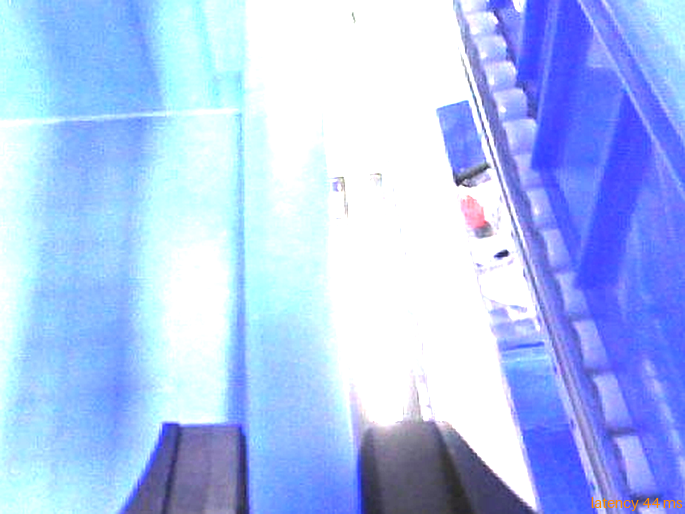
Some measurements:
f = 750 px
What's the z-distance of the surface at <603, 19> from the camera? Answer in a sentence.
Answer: From where the picture was taken, the surface at <603, 19> is about 31.4 cm away.
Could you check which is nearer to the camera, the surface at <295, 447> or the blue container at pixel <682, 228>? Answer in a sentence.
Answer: Comparing the surface at <295, 447> with the blue container at pixel <682, 228>, the nearer to the camera is the surface at <295, 447>.
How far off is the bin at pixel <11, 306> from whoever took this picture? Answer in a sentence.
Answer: The depth of the bin at pixel <11, 306> is 29.5 cm.
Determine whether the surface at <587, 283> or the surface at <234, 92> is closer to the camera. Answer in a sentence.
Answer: In this photo, of the surface at <587, 283> and the surface at <234, 92>, the one closer to the camera is the surface at <234, 92>.
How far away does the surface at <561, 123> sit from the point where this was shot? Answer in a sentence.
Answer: From the lens, the surface at <561, 123> is about 43.5 cm away.
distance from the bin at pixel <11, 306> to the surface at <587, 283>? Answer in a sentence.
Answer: Between the bin at pixel <11, 306> and the surface at <587, 283>, the distance is 29.2 cm.
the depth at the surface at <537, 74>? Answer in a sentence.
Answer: In camera coordinates, the surface at <537, 74> has a depth of 50.4 cm.
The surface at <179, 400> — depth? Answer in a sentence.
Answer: In this image, the depth of the surface at <179, 400> is roughly 27.8 cm.
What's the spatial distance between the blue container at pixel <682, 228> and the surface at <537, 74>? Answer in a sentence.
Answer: The Euclidean distance from the blue container at pixel <682, 228> to the surface at <537, 74> measures 23.9 cm.
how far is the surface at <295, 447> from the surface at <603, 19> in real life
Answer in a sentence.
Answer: Going straight from the surface at <603, 19> to the surface at <295, 447> covers 26.3 cm.
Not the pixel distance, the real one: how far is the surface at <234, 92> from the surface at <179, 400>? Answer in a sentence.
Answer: The Euclidean distance from the surface at <234, 92> to the surface at <179, 400> measures 14.3 cm.
